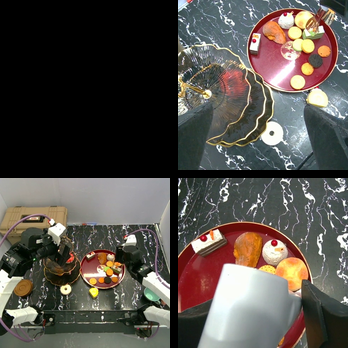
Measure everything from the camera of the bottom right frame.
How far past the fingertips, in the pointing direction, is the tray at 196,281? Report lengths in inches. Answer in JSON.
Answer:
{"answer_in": 4.3}
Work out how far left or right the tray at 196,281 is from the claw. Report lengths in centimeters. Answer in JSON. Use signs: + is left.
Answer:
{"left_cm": 18.1}
